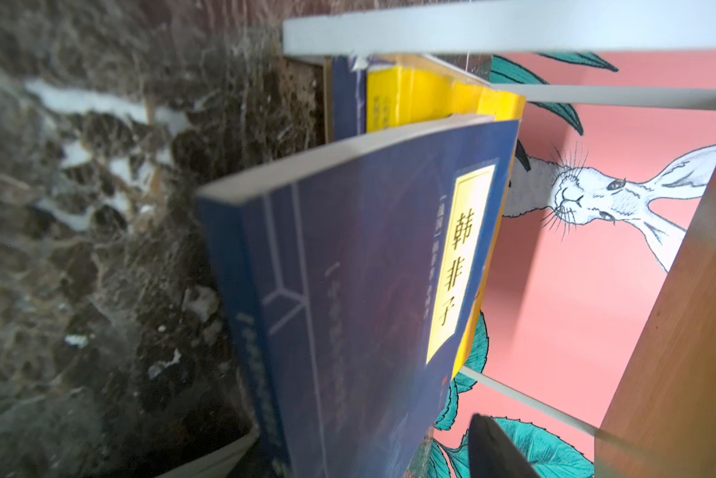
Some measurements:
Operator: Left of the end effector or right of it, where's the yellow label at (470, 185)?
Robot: Right!
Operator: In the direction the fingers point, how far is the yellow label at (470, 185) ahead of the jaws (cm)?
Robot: The yellow label at (470, 185): 6 centimeters.
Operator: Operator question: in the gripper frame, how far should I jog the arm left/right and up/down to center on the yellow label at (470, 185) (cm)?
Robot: It's 4 centimeters to the right and 6 centimeters up in the gripper's frame.
